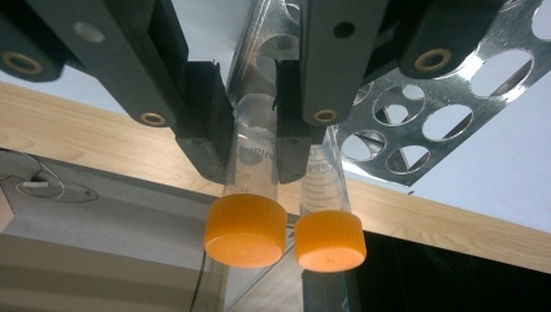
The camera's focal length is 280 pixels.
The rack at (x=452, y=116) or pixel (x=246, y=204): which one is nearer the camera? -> Pixel (x=246, y=204).
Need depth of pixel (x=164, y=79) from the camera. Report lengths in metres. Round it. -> 0.06 m.
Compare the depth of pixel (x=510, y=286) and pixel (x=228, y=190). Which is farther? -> Pixel (x=510, y=286).
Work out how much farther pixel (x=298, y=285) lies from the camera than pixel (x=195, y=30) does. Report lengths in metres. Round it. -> 2.16 m.
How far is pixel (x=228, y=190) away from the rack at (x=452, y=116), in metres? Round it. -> 0.19 m.
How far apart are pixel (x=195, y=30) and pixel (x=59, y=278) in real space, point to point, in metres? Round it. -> 1.28 m.
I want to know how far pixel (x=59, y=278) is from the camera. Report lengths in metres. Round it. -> 1.04 m.
